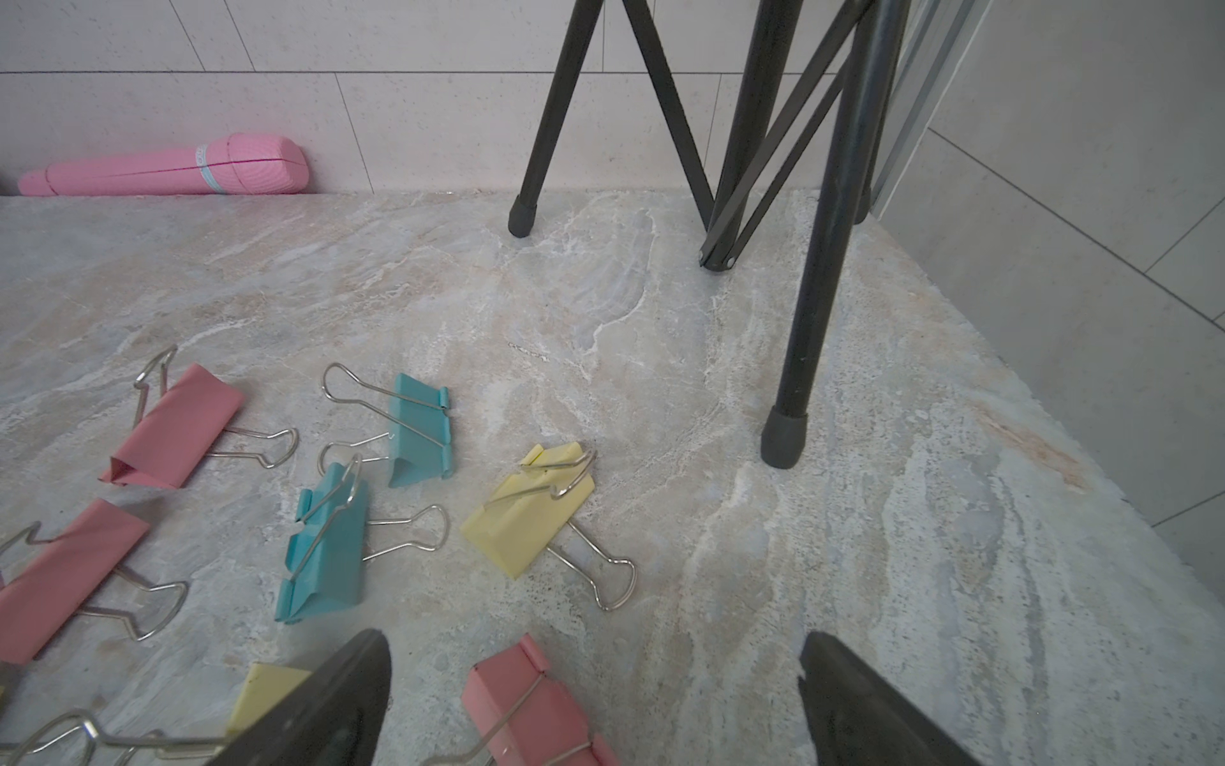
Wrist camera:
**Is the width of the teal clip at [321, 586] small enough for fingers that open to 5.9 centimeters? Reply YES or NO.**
YES

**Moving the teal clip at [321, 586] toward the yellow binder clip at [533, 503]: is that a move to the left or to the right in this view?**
right

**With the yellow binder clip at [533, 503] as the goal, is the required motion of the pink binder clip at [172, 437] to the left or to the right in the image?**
right

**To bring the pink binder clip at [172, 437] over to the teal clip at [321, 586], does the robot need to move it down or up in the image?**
down

